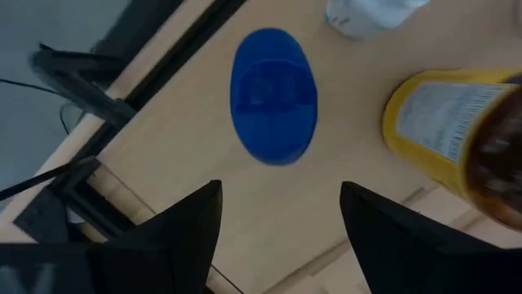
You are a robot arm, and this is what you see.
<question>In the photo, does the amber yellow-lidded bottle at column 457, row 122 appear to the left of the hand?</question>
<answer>Nope</answer>
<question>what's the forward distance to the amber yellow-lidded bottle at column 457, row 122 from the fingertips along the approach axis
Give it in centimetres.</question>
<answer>About 1.9 cm.</answer>
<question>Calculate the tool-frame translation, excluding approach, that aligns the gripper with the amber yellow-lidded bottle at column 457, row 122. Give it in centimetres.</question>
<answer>Right 7.8 cm / up 2.6 cm.</answer>
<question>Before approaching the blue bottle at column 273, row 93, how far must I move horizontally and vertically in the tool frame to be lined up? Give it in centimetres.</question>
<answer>Left 0.6 cm / up 3.9 cm.</answer>
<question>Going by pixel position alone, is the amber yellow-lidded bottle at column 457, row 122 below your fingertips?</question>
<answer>Nope.</answer>
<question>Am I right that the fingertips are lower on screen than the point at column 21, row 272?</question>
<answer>Nope.</answer>
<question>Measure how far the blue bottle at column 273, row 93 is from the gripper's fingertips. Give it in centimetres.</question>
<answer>approx 4.3 cm</answer>
